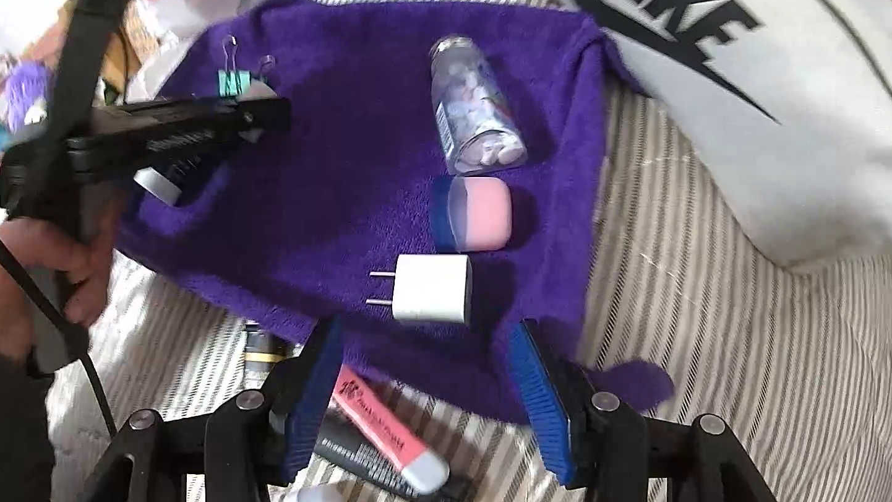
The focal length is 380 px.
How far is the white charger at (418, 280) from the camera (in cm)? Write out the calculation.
Physical span ~ 2.6 cm
Endpoints: (417, 321), (420, 254)
Span in pixels = sqrt((420 - 417)**2 + (321 - 254)**2) = 67 px
Distance = focal length * physical span / span in pixels = 380 * 2.6 / 67 = 14.7 cm
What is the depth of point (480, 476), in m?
0.136
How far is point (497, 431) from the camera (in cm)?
14.3
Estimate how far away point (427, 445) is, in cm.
14.5
